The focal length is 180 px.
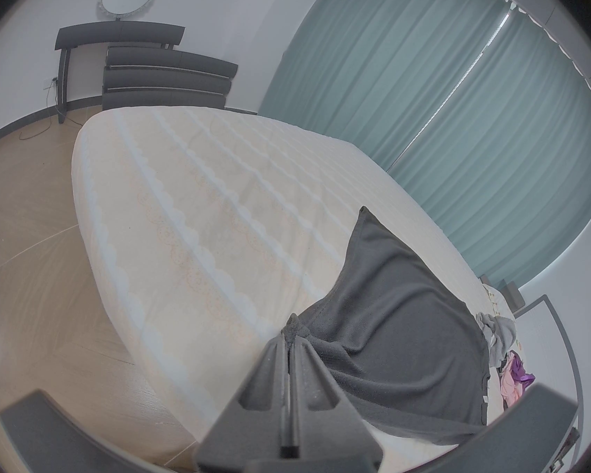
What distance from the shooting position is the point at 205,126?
1.045 feet

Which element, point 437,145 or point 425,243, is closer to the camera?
point 425,243

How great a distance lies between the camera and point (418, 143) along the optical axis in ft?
3.978

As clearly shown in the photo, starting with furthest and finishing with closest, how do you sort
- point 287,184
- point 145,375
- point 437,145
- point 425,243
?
point 437,145
point 425,243
point 287,184
point 145,375

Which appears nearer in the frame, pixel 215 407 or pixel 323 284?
pixel 215 407

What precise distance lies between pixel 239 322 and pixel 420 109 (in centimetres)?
178.6

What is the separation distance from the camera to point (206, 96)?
4.656ft

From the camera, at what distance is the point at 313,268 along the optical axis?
0.214 meters

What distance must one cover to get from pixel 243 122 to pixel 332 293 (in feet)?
1.572

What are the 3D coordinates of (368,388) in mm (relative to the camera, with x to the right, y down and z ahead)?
(66, 133, 121)

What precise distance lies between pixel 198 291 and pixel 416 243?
57.1 cm

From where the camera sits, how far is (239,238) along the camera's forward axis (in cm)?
19.0

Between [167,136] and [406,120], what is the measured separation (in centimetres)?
166.3

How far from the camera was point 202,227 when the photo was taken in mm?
174

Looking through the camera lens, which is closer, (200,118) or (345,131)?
(200,118)

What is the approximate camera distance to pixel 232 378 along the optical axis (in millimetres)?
104

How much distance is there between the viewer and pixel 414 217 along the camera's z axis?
715 mm

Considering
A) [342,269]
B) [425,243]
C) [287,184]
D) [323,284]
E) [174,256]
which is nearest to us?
[174,256]

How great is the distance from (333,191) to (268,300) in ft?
0.993

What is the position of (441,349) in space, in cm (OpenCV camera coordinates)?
(23.7, 17.7, 20.8)

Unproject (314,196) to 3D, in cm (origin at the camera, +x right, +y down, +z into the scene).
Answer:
(3.6, -7.4, 33.2)

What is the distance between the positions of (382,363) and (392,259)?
21.1 centimetres

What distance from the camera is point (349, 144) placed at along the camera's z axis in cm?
118.1
